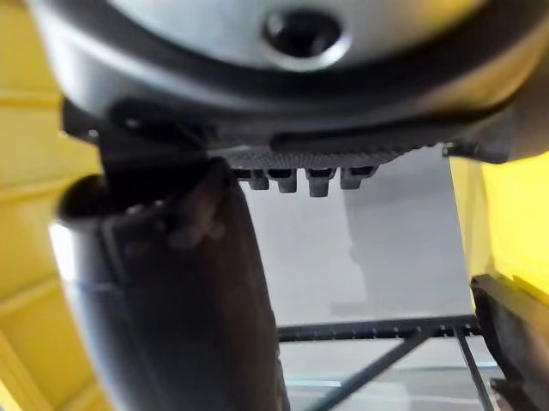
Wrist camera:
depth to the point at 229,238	5.8 cm
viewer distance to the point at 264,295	7.0 cm
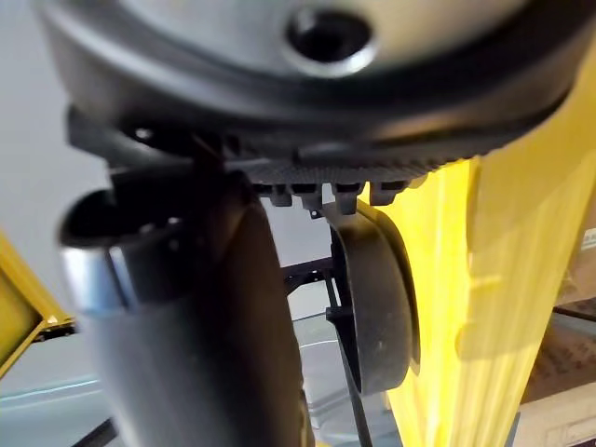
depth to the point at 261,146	6.1 cm
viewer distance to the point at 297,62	4.6 cm
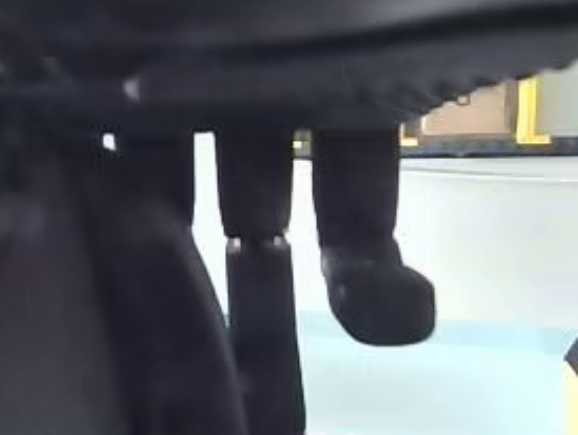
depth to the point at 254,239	12.9 cm
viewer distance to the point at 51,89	6.1 cm
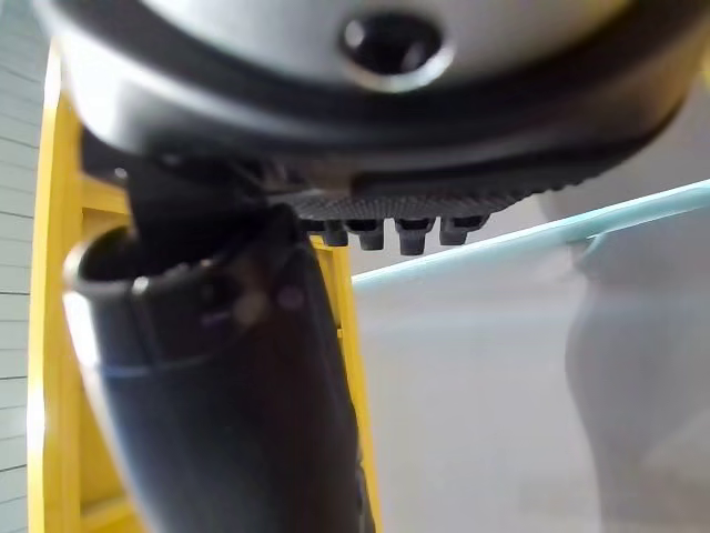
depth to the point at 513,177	6.1 cm
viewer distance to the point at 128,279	6.4 cm
